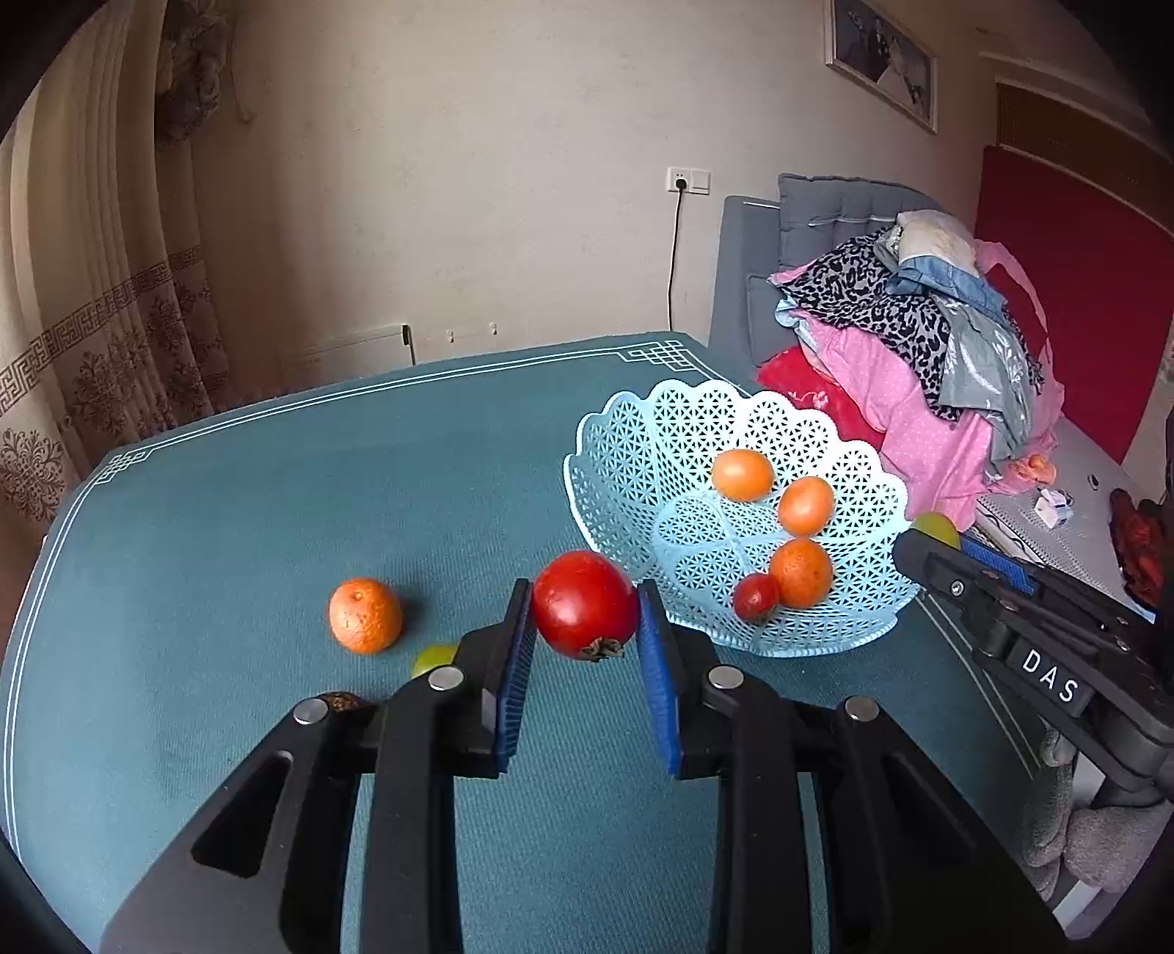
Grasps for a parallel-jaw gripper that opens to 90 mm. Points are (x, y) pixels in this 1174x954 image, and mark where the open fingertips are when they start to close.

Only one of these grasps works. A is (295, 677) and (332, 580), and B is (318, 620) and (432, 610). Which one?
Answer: B

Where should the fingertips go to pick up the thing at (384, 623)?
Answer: [[326, 655], [418, 601]]

